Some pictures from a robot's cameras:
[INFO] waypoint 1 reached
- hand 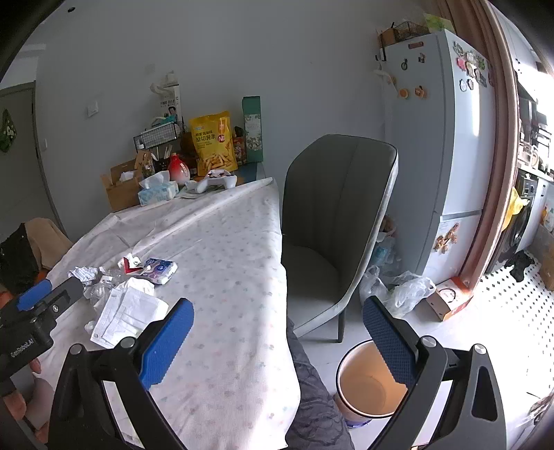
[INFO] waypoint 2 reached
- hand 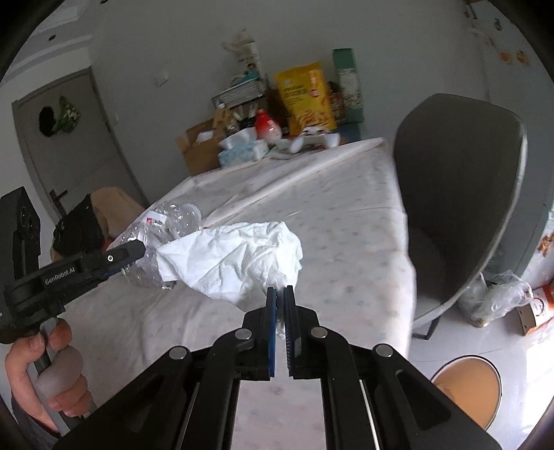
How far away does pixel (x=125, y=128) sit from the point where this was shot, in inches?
49 in.
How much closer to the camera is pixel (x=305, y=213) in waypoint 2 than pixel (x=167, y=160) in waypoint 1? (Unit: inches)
23 in.
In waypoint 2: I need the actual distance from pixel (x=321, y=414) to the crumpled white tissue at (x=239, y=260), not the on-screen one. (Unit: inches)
5 in.
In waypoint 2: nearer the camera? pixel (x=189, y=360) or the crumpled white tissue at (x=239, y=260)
Pixel (x=189, y=360).
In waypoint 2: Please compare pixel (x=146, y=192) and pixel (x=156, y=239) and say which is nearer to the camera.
Pixel (x=156, y=239).
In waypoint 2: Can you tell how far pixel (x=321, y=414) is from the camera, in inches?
5 in.
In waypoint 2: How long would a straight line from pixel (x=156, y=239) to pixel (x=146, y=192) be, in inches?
75 in.
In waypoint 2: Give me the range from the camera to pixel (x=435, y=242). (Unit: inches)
21 in.
